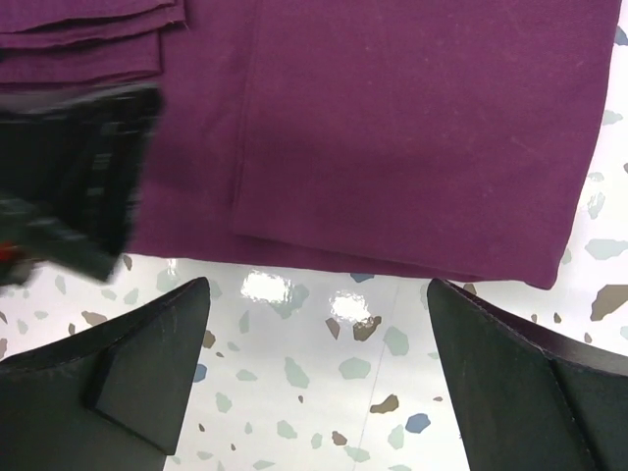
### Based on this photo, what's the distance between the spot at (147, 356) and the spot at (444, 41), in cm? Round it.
18

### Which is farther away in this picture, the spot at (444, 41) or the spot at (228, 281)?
spot at (228, 281)

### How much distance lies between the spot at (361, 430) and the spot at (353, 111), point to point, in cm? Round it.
19

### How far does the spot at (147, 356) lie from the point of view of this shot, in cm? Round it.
10

